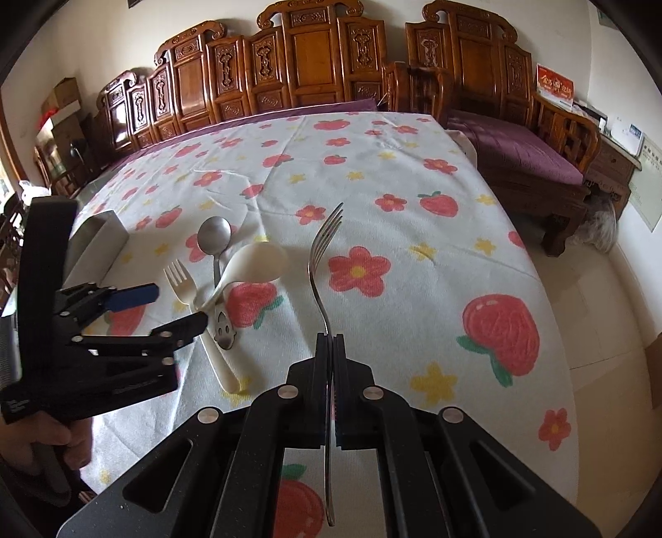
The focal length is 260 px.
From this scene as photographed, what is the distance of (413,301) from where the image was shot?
20.0 centimetres

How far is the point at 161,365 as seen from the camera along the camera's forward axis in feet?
0.357

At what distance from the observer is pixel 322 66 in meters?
0.896

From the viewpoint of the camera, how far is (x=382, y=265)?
22.6cm

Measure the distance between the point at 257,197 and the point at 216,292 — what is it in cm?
15.9

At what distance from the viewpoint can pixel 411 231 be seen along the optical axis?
0.824ft

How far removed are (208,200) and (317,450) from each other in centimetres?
34.7

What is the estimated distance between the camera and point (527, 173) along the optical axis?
1.906 ft

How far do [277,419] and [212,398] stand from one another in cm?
13.0

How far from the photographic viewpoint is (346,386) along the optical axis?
8.5 centimetres

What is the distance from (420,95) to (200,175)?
77.7cm

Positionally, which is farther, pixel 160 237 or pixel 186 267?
pixel 160 237

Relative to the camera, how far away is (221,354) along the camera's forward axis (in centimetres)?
18.6

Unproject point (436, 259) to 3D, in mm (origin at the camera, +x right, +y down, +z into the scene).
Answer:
(101, -19, 225)

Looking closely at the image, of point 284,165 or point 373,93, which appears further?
point 373,93

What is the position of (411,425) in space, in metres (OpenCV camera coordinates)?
(0.024, 0.042, 0.062)

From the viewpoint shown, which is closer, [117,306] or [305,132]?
[117,306]

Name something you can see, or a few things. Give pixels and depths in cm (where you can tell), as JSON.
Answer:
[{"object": "purple-cushioned bench", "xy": [521, 145], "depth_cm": 60.9}, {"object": "metal fork", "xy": [315, 251]}]
